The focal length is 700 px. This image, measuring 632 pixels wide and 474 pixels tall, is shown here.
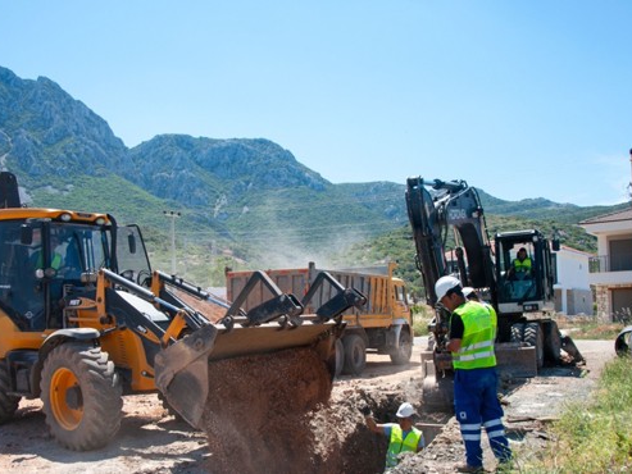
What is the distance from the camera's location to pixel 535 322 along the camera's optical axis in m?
13.6

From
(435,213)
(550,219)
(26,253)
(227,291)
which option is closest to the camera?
(26,253)

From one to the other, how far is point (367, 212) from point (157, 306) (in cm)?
7059

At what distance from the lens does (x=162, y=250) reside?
52.2m

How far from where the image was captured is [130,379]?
798 centimetres

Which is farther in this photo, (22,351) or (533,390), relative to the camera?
(533,390)

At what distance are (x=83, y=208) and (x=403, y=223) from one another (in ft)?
109

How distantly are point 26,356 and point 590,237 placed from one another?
229 feet

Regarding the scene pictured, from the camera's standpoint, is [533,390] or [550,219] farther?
[550,219]

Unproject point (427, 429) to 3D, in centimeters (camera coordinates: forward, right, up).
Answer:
(928, 146, -253)

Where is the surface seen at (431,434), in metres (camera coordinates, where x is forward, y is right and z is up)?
(9.26, 1.50, -2.59)

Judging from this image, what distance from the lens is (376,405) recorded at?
395 inches

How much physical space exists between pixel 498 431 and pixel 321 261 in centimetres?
4979

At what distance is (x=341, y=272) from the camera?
16.3m

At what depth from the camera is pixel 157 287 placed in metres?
8.67

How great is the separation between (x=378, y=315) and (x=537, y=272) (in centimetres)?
458

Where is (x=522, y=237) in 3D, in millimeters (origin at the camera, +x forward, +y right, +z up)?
(14026, 4054, -13)

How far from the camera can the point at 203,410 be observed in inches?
253

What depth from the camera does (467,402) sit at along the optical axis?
6184 millimetres

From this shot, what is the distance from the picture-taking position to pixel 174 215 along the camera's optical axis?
38.4 m

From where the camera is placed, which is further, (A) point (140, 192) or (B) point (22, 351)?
(A) point (140, 192)

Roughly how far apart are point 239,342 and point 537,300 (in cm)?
821

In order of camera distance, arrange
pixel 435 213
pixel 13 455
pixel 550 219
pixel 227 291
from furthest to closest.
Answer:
pixel 550 219, pixel 227 291, pixel 435 213, pixel 13 455
